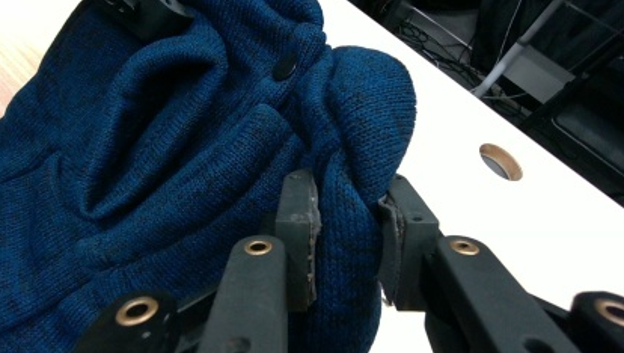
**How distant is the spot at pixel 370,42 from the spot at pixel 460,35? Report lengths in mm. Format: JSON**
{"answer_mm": 1928}

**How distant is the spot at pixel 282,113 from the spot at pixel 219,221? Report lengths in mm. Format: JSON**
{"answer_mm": 41}

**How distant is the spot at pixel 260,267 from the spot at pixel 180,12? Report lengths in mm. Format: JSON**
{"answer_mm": 119}

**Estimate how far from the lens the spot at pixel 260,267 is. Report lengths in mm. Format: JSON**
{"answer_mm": 61}

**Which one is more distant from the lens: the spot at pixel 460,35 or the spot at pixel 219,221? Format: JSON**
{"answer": "spot at pixel 460,35"}

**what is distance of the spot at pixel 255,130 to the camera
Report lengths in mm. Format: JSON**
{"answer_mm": 101}

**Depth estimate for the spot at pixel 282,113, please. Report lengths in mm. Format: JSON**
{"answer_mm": 111}

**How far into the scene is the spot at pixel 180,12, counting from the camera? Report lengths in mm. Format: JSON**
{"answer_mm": 133}

